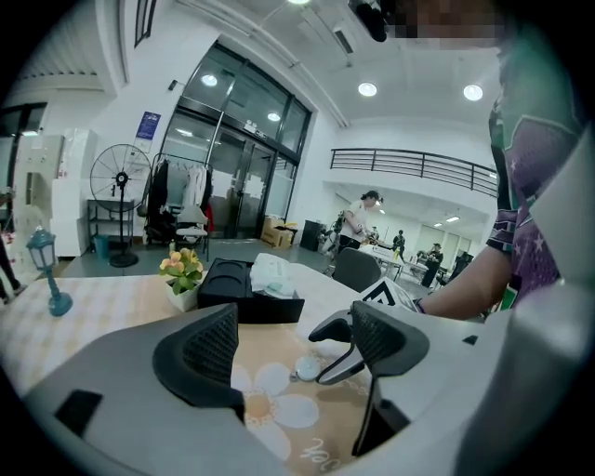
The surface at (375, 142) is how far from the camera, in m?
4.129 m.
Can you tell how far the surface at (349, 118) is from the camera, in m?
4.683 m.
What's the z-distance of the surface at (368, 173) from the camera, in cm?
431.6 cm.
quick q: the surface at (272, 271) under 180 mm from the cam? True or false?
False.
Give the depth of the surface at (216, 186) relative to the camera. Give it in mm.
2789 mm.
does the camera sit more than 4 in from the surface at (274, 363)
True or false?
True.
